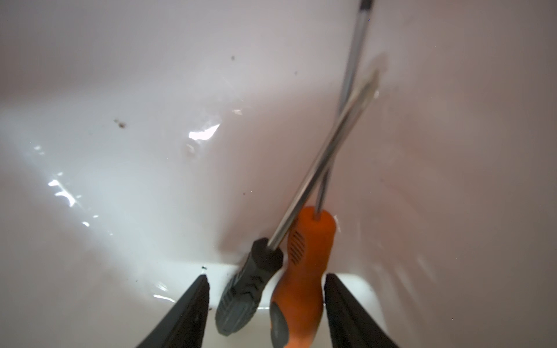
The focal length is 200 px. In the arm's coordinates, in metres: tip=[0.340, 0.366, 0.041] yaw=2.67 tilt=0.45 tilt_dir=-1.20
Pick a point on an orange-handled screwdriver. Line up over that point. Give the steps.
Orange-handled screwdriver: at (296, 299)
Going straight down, the gripper lands at: (276, 278)
Offset right in the picture ≈ 0.011 m
Offset up in the picture ≈ -0.004 m
Picture right, in the arm's axes = (cos(yaw), sin(yaw)) = (cos(2.67), sin(2.67)) = (-0.891, 0.454)
Picture up, in the arm's axes = (-sin(yaw), cos(yaw)) = (-0.454, -0.891)
Move = offset right × picture right + offset up × picture up = 0.011 × (-0.891, 0.454) + (-0.004) × (-0.454, -0.891) = (-0.008, 0.009) m
Target = tip + move = (0.340, 0.366) + (-0.008, 0.009) = (0.332, 0.375) m
Length of the move = √((-0.008)² + 0.009²) = 0.012 m
Lined up to begin with (within 0.02 m)? 0.012 < 0.02, so yes
